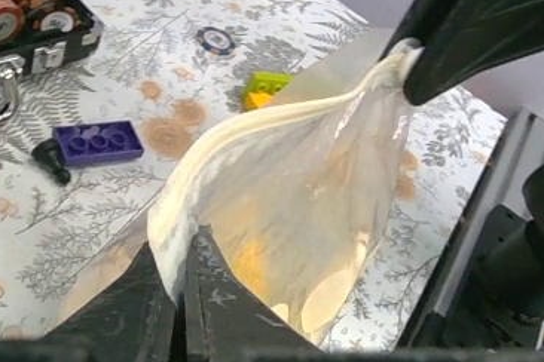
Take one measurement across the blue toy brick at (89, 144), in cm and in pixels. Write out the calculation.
Actual span: about 6.2 cm
Edges: (61, 147), (139, 139)
Span in the image = sqrt((139 - 61)^2 + (147 - 139)^2) = 78 px
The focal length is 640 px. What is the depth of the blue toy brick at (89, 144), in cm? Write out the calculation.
Depth = focal length * actual span / span in the image = 640 * 6.2 / 78 = 50.9 cm
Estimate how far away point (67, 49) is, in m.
0.516
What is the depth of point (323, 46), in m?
0.703
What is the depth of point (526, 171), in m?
0.676
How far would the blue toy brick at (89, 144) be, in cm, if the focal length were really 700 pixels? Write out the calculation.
Depth = focal length * actual span / span in the image = 700 * 6.2 / 78 = 55.6 cm
